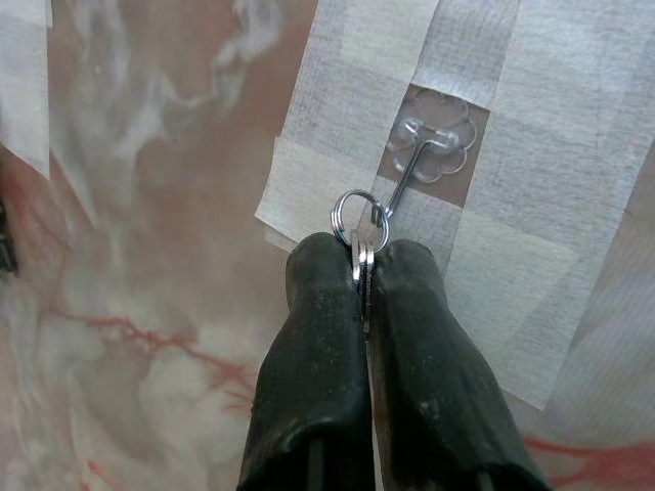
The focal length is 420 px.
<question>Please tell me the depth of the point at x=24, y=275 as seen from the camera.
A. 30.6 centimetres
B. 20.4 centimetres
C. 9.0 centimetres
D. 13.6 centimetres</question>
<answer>B</answer>
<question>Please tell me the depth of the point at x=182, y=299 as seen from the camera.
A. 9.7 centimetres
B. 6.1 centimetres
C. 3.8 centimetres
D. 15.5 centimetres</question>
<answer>D</answer>
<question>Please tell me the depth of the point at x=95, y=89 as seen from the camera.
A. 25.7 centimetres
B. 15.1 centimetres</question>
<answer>B</answer>
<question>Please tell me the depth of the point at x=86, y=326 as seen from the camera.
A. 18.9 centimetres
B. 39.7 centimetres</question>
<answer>A</answer>
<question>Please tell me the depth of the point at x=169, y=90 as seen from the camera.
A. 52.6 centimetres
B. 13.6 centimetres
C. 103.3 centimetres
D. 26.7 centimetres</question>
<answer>B</answer>
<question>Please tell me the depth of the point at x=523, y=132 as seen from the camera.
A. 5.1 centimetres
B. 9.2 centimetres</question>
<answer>B</answer>
